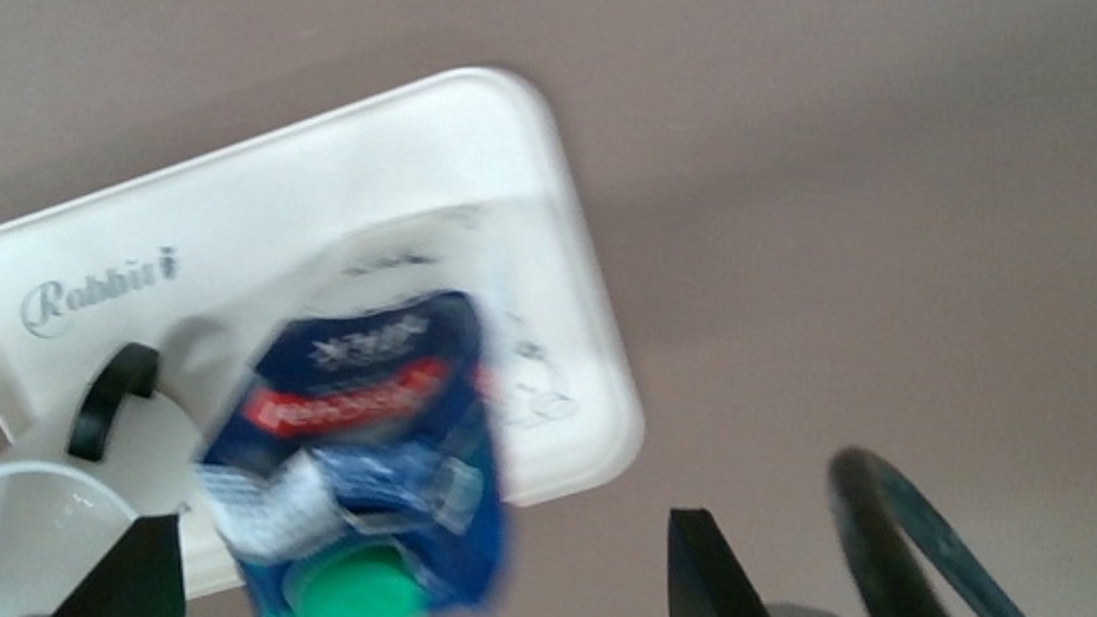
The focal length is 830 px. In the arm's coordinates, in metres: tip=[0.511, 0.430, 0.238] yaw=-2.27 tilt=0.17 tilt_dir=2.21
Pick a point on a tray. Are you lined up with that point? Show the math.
Tray: pixel (434, 188)
Where the gripper would land: (469, 217)
Offset right in the image ≈ -0.015 m
Offset up in the image ≈ 0.013 m
Image right, in the arm's axes = (cos(yaw), sin(yaw)) = (cos(-2.27), sin(-2.27)) = (-0.644, -0.765)
Image up, in the arm's axes = (-sin(yaw), cos(yaw)) = (0.765, -0.644)
Move = offset right * image right + offset up * image up = -0.015 * (-0.644, -0.765) + 0.013 * (0.765, -0.644) = (0.020, 0.003) m
New position = tip + move = (0.511, 0.430) + (0.020, 0.003) = (0.531, 0.433) m
Distance to move = sqrt(0.020^2 + 0.003^2) = 0.02022 m
Lined up (within 0.02 m)? 0.02022 >= 0.02, so no
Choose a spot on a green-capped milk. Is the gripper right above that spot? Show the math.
Green-capped milk: pixel (360, 456)
Where the gripper would land: (469, 217)
Offset right in the image ≈ -0.021 m
Offset up in the image ≈ -0.014 m
Image right, in the arm's axes = (cos(yaw), sin(yaw)) = (cos(-2.27), sin(-2.27)) = (-0.644, -0.765)
Image up, in the arm's axes = (-sin(yaw), cos(yaw)) = (0.765, -0.644)
Move = offset right * image right + offset up * image up = -0.021 * (-0.644, -0.765) + (-0.014) * (0.765, -0.644) = (0.003, 0.025) m
New position = tip + move = (0.511, 0.430) + (0.003, 0.025) = (0.514, 0.455) m
Distance to move = sqrt(0.003^2 + 0.025^2) = 0.025 m
Lined up (within 0.02 m)? 0.025 >= 0.02, so no
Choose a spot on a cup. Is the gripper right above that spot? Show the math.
Cup: pixel (15, 541)
Where the gripper would land: (469, 217)
Offset right in the image ≈ -0.207 m
Offset up in the image ≈ -0.138 m
Image right, in the arm's axes = (cos(yaw), sin(yaw)) = (cos(-2.27), sin(-2.27)) = (-0.644, -0.765)
Image up, in the arm's axes = (-sin(yaw), cos(yaw)) = (0.765, -0.644)
Move = offset right * image right + offset up * image up = -0.207 * (-0.644, -0.765) + (-0.138) * (0.765, -0.644) = (0.028, 0.247) m
New position = tip + move = (0.511, 0.430) + (0.028, 0.247) = (0.539, 0.677) m
Distance to move = sqrt(0.028^2 + 0.247^2) = 0.249 m
Lined up (within 0.02 m)? 0.249 >= 0.02, so no
